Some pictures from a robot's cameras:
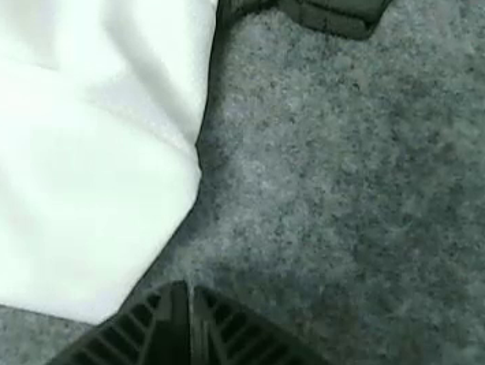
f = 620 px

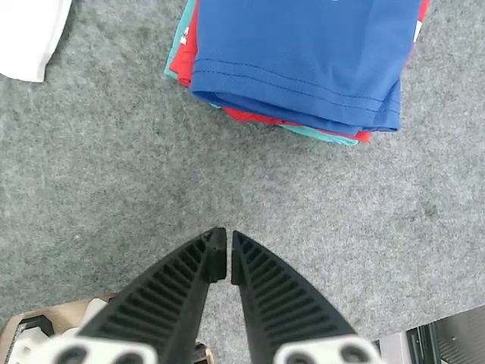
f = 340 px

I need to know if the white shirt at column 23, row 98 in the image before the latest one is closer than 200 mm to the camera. yes
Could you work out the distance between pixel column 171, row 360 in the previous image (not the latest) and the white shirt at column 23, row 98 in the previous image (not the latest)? They're about 61 mm apart.
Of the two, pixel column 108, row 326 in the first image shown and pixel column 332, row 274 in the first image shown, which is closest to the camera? Pixel column 108, row 326 in the first image shown is nearer the lens.
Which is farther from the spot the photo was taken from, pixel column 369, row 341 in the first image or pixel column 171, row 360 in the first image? Pixel column 369, row 341 in the first image.
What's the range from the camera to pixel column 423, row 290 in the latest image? Looks like 309 mm.
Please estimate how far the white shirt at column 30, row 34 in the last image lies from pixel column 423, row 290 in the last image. 362 mm
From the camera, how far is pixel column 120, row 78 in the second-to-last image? The depth is 129 mm.
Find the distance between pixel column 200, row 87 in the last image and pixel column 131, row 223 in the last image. Looks like 110 mm.
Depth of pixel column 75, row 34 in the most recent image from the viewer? Somewhere near 220 mm.
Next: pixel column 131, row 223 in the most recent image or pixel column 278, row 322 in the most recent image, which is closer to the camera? Pixel column 278, row 322 in the most recent image, I think.
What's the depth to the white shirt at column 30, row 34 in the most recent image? Close to 213 mm.
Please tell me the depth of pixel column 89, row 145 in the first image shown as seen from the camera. I'd estimate 125 mm.
